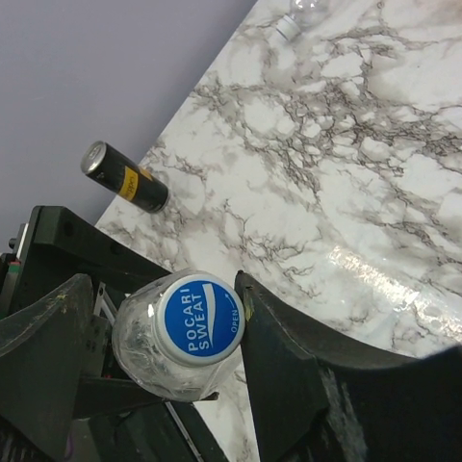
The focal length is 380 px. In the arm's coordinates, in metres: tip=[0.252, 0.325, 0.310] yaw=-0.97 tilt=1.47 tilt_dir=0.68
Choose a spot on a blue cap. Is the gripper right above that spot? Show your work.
Blue cap: pixel (198, 324)
Spot straight below the gripper: (376, 387)
Error right in the picture: about 0.022 m (as if seen from straight overhead; perspective puts the point's pixel left of the landing spot)
Error up in the picture: about -0.023 m (as if seen from straight overhead; perspective puts the point's pixel above the landing spot)
Picture right, in the arm's axes = (cos(yaw), sin(yaw)) = (cos(-0.97), sin(-0.97)) = (0.565, -0.825)
Picture up, in the arm's axes = (-sin(yaw), cos(yaw)) = (0.825, 0.565)
Move = error right * picture right + error up * picture up = 0.022 * (0.565, -0.825) + (-0.023) * (0.825, 0.565) = (-0.007, -0.031) m
Target = tip + move = (0.252, 0.325) + (-0.007, -0.031) = (0.245, 0.294) m
Distance to move = sqrt((-0.007)^2 + (-0.031)^2) = 0.032 m
Lined up (within 0.02 m)? 0.032 >= 0.02, so no
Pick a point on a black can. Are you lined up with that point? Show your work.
Black can: pixel (104, 164)
Spot straight below the gripper: (376, 387)
Error right in the picture: about -0.236 m
Error up in the picture: about 0.307 m
Picture right, in the arm's axes = (cos(yaw), sin(yaw)) = (cos(-0.97), sin(-0.97)) = (0.565, -0.825)
Picture up, in the arm's axes = (-sin(yaw), cos(yaw)) = (0.825, 0.565)
Move = error right * picture right + error up * picture up = -0.236 * (0.565, -0.825) + 0.307 * (0.825, 0.565) = (0.120, 0.368) m
Target = tip + move = (0.252, 0.325) + (0.120, 0.368) = (0.372, 0.693) m
Distance to move = sqrt(0.120^2 + 0.368^2) = 0.387 m
Lined up (within 0.02 m)? 0.387 >= 0.02, so no
